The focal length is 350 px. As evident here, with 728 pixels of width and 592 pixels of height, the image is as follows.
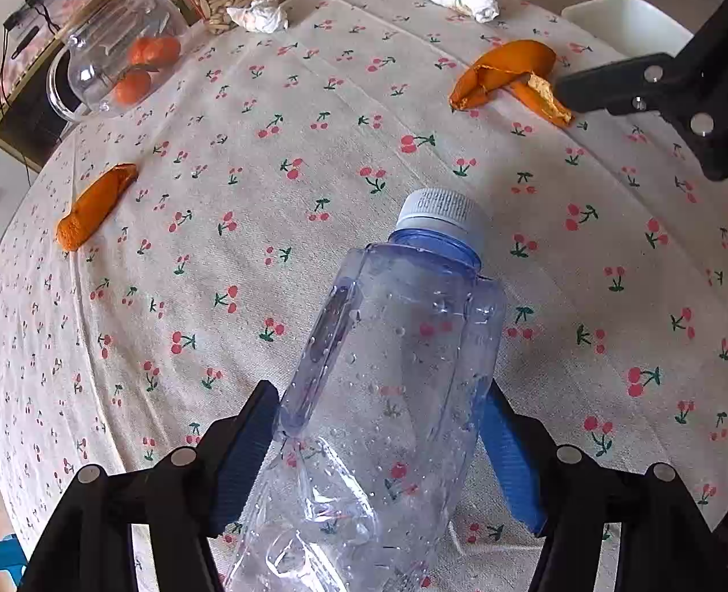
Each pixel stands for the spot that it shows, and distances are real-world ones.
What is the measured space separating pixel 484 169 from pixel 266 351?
131mm

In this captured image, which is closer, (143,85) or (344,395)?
(344,395)

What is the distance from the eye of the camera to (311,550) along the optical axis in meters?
0.087

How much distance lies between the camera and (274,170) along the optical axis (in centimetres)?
18.2

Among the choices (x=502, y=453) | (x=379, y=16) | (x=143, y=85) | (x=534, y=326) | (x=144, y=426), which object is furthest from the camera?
(x=143, y=85)

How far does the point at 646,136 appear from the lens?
136 millimetres

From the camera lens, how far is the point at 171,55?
0.254 m

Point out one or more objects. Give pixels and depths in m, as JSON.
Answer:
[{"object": "tablecloth", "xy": [269, 148], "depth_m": 0.188}]

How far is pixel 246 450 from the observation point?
0.083 m

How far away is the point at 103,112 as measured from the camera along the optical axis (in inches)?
9.74

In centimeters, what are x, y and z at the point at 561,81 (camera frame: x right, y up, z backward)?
(7.6, 8.4, -10.3)

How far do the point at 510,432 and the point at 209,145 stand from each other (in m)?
0.231

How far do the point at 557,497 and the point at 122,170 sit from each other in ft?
0.994

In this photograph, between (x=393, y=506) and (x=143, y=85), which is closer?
(x=393, y=506)

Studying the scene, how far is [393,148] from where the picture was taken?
0.167 metres

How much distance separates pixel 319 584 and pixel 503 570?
7.3cm

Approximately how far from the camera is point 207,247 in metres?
0.178

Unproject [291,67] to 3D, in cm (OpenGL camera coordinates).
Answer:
(-5.3, 16.2, -20.9)
